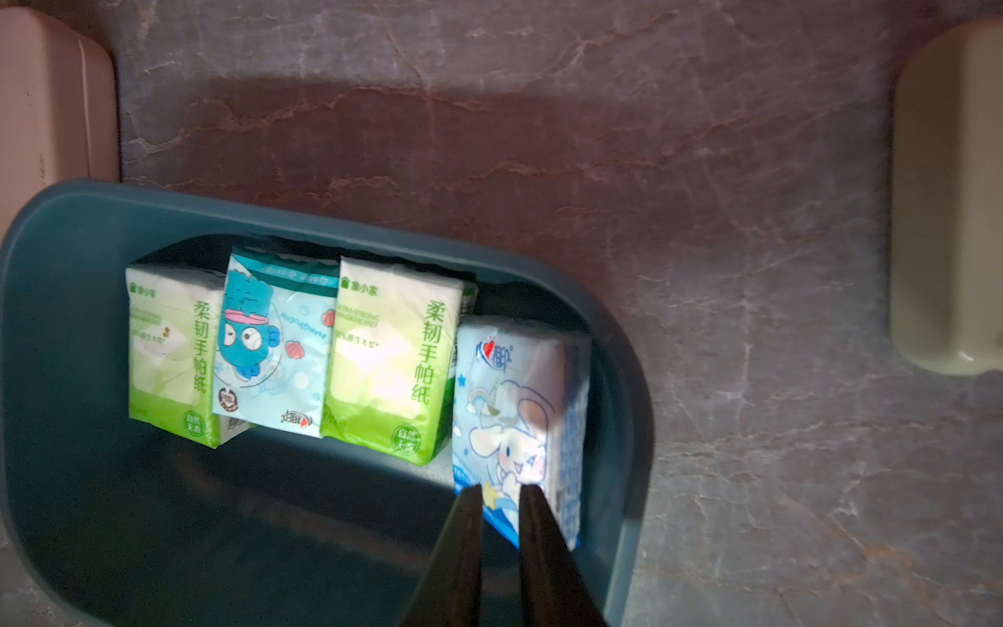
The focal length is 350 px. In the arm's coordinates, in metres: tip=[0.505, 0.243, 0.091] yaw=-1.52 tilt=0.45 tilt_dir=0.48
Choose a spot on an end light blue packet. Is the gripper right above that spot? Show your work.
End light blue packet: pixel (521, 401)
Where the gripper would land: (514, 454)
Error right in the image ~ 0.003 m
Error up in the image ~ 0.018 m
Image right, in the arm's axes = (cos(yaw), sin(yaw)) = (cos(-1.52), sin(-1.52)) = (0.051, -0.999)
Image up, in the arm's axes = (-sin(yaw), cos(yaw)) = (0.999, 0.051)
Move = error right * image right + error up * image up = 0.003 * (0.051, -0.999) + 0.018 * (0.999, 0.051) = (0.018, -0.002) m
Goal = tip + move = (0.505, 0.243) + (0.018, -0.002) = (0.523, 0.241) m
Distance to move = sqrt(0.018**2 + (-0.002)**2) = 0.018 m
Lined up (within 0.02 m)? 0.018 < 0.02, so yes
